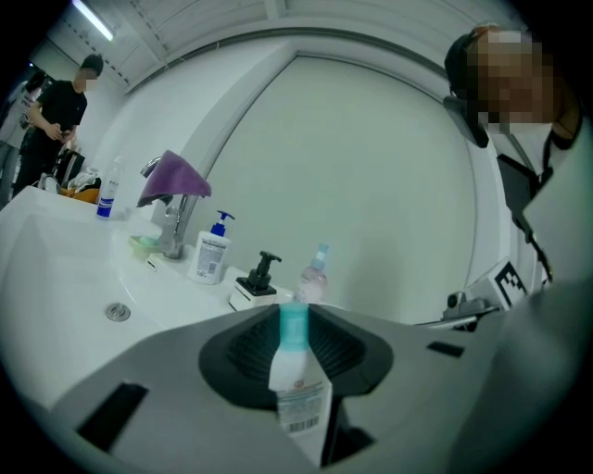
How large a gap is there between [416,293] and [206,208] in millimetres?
1054

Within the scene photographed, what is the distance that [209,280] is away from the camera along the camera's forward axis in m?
0.27

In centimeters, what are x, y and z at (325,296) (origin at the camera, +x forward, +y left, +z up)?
(52.2, -11.6, -23.3)

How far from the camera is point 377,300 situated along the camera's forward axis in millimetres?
509

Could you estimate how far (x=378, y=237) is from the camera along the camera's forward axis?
535 mm

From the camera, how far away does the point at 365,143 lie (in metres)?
0.58

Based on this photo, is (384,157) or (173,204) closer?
(173,204)

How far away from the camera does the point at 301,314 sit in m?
0.10

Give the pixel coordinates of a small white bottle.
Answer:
(298, 375)

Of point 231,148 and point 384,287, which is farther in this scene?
point 231,148

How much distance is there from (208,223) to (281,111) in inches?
28.48

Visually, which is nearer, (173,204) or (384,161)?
(173,204)

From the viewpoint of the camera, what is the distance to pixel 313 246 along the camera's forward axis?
21.38 inches

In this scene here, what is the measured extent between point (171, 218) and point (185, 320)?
267mm

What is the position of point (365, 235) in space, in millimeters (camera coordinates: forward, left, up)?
(539, -284, 10)

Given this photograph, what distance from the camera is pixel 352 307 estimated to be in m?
0.51

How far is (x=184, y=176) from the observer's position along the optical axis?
10.62 inches

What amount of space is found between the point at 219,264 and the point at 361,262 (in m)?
0.50
